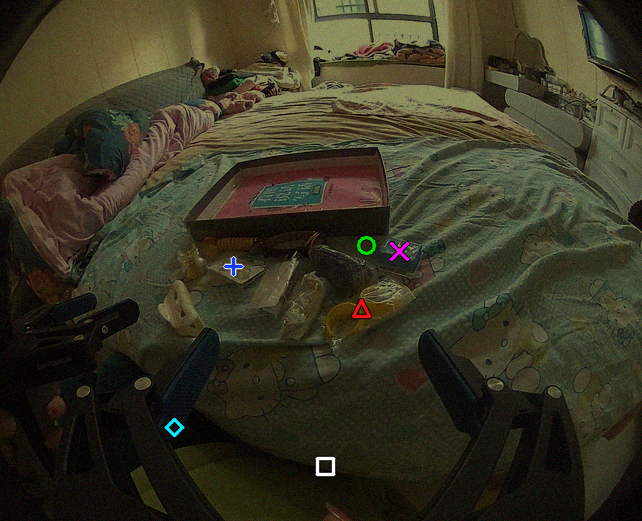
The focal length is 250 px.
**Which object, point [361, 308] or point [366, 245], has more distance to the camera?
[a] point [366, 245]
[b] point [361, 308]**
[a]

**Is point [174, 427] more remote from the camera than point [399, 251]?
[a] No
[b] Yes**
[a]

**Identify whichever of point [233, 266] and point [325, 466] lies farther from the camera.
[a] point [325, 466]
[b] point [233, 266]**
[b]

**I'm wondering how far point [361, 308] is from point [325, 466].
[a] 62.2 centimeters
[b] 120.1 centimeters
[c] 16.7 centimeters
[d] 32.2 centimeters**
[c]

